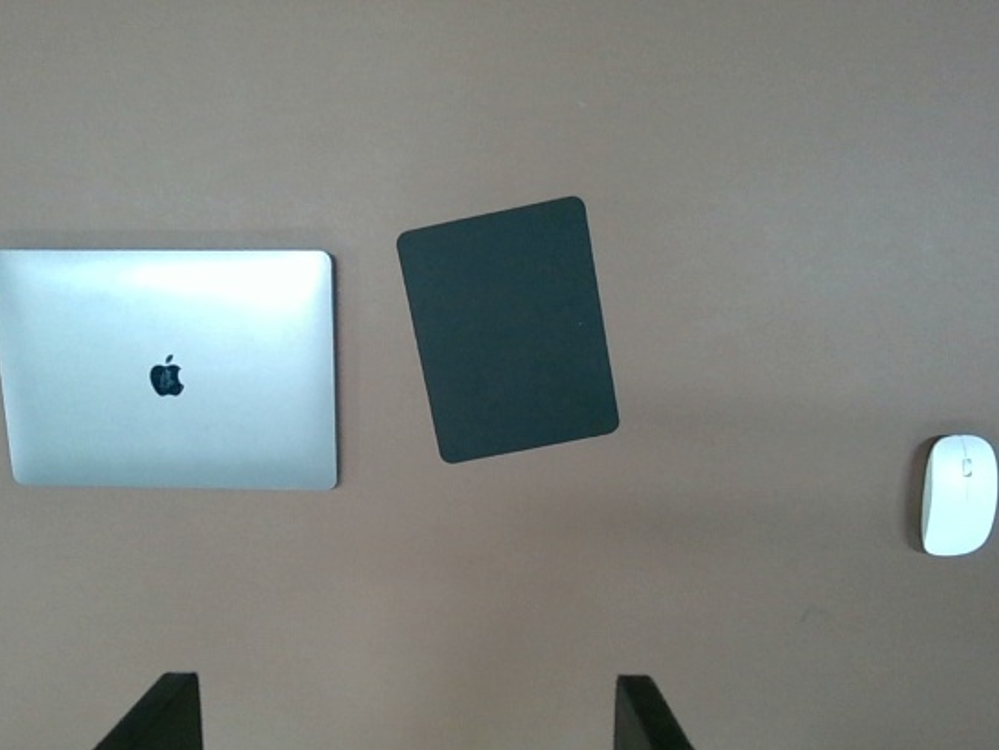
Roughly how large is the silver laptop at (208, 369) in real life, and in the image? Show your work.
True size ≈ 30.3 cm
Edge pixels: (0, 368), (333, 370)
Apparent size = √((333 - 0)² + (370 - 368)²) = 333 px
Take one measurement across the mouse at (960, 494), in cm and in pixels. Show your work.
True size ≈ 10.9 cm
Edge pixels: (960, 435), (960, 554)
Apparent size = 554 - 435 = 119 px
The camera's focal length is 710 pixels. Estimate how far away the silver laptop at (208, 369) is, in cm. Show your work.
Distance = focal length · true size / apparent size = 710 · 30.3 / 333 = 64.6 cm
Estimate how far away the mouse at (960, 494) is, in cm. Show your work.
Distance = focal length · true size / apparent size = 710 · 10.9 / 119 = 65.0 cm
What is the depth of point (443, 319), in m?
0.617
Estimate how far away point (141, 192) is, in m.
0.603
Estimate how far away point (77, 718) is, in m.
0.703
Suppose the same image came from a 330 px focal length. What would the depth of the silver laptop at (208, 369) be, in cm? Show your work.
Distance = focal length · true size / apparent size = 330 · 30.3 / 333 = 30.0 cm
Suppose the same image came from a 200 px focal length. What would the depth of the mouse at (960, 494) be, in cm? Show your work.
Distance = focal length · true size / apparent size = 200 · 10.9 / 119 = 18.3 cm
